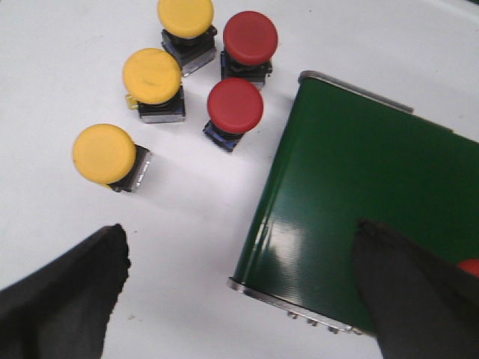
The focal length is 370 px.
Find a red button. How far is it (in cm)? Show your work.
Pixel: (250, 35)
Opposite edges: (224, 38), (277, 38)
Size in pixels = 277 − 224 = 53 px
Real size ≈ 3.6 cm
Depth = focal length × real size ÷ size in pixels = 370 × 3.6 ÷ 53 = 25.1 cm
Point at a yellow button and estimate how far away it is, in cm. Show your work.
Pixel: (152, 71)
Opposite edges: (123, 76), (180, 76)
Size in pixels = 180 − 123 = 57 px
Real size ≈ 3.7 cm
Depth = focal length × real size ÷ size in pixels = 370 × 3.7 ÷ 57 = 24.0 cm
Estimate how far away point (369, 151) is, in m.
0.25
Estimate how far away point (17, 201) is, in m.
0.29
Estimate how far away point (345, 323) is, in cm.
23.4
